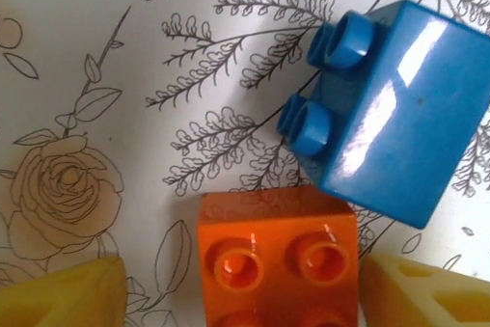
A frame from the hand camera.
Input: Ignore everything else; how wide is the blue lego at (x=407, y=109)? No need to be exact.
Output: 28 mm
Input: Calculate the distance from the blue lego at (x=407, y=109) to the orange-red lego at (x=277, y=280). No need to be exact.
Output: 42 mm
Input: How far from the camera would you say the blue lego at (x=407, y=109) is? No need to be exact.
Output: 57 mm
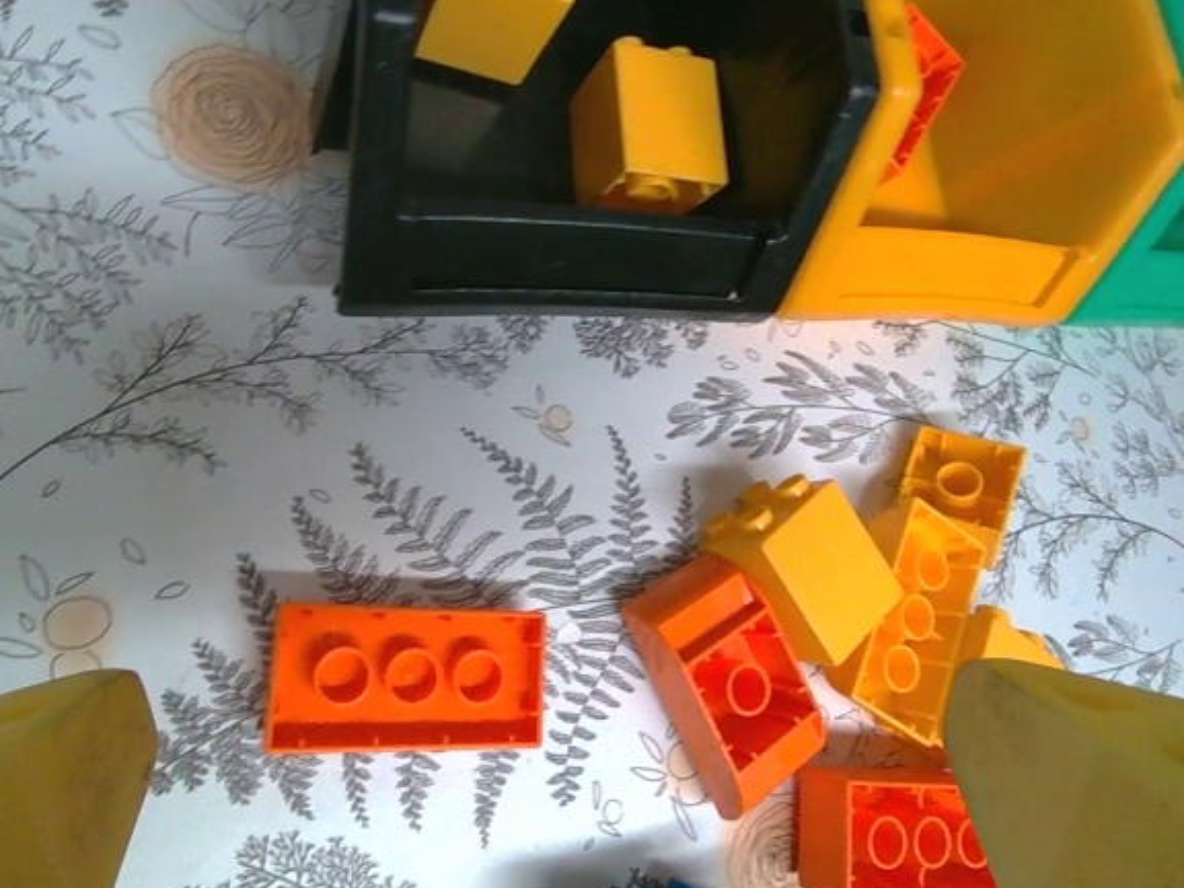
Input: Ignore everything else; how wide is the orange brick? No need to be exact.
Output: 30 mm
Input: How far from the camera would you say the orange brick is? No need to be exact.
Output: 184 mm
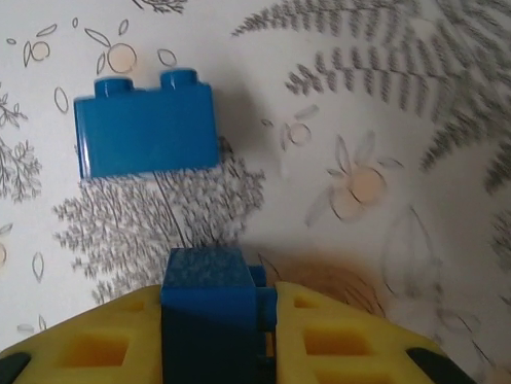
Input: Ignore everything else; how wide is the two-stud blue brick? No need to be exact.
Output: 19 mm
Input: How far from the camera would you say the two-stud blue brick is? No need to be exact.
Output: 90 mm
